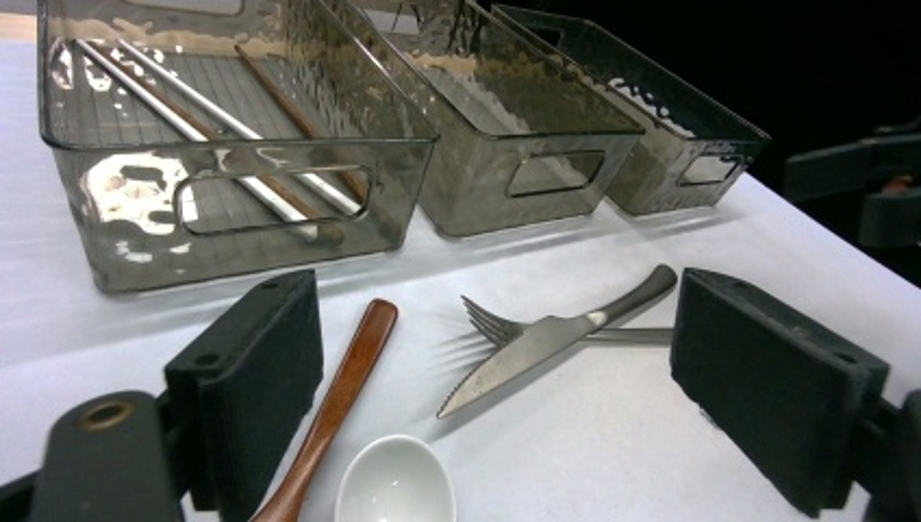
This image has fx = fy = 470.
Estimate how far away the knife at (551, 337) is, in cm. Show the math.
Physical size ≈ 1.9 cm
Edge pixels: (543, 321), (559, 351)
Size in the image = sqrt((559 - 543)^2 + (351 - 321)^2) = 34 px
Depth = focal length * physical size / size in the image = 470 * 1.9 / 34 = 26.3 cm
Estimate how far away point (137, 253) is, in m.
0.193
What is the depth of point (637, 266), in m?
0.348
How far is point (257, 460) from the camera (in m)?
0.070
